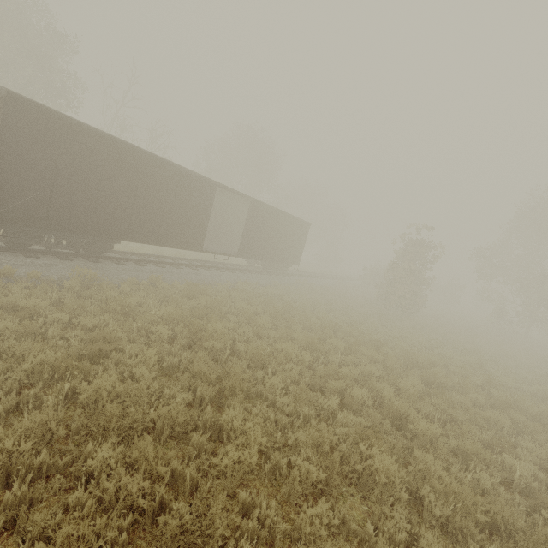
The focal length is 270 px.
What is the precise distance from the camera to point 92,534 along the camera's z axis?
2.55 meters

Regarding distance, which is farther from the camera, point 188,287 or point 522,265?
point 522,265

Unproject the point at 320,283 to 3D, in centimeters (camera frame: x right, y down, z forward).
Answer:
(447, 94, 2622)

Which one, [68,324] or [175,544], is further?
[68,324]

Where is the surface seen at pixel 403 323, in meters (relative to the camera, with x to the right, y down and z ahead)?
(8.44, 3.20, 17.83)

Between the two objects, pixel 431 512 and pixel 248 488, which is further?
pixel 431 512

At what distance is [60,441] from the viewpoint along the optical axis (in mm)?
3545

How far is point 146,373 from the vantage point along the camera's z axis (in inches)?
204

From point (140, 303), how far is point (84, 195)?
4.34m

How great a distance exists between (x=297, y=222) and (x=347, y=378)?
15.2 m

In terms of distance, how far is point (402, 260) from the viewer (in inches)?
877

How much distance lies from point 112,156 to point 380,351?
1194 cm

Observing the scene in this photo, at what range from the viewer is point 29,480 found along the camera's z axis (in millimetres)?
3049

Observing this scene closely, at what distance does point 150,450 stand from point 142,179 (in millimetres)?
10451

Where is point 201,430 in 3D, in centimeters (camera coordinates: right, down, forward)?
(-115, 249, 437)

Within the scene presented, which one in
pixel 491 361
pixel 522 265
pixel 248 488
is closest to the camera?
pixel 248 488

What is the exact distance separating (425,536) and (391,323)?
1441 centimetres

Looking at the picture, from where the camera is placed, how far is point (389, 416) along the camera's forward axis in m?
6.24

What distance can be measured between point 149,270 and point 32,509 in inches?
414

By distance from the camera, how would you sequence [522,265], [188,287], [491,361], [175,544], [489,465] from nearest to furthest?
1. [175,544]
2. [489,465]
3. [188,287]
4. [491,361]
5. [522,265]

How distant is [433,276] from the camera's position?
24.1 m

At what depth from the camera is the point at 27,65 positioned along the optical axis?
18062 mm
